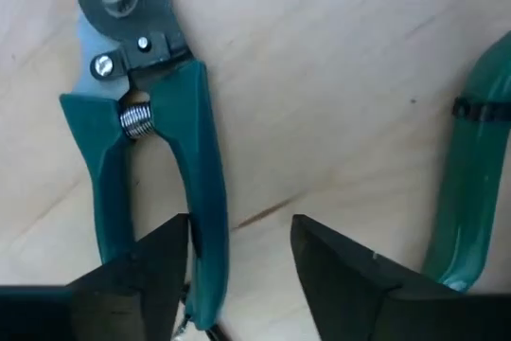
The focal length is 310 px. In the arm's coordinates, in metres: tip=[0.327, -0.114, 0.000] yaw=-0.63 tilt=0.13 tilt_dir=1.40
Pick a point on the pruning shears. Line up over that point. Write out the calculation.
Pruning shears: pixel (195, 150)
Spot straight below the gripper: (238, 220)
Offset right in the picture ~ -0.015 m
Offset up in the picture ~ 0.029 m
Picture right, in the arm's axes = (cos(yaw), sin(yaw)) = (cos(-0.63), sin(-0.63)) = (0.808, -0.589)
Picture up, in the arm's axes = (-sin(yaw), cos(yaw)) = (0.589, 0.808)
Move = offset right * picture right + offset up * picture up = -0.015 * (0.808, -0.589) + 0.029 * (0.589, 0.808) = (0.005, 0.032) m
Target = tip + move = (0.327, -0.114) + (0.005, 0.032) = (0.332, -0.082) m
Length of the move = sqrt(0.005**2 + 0.032**2) = 0.032 m
Lined up before moving (within 0.02 m)? 0.032 >= 0.02, so no
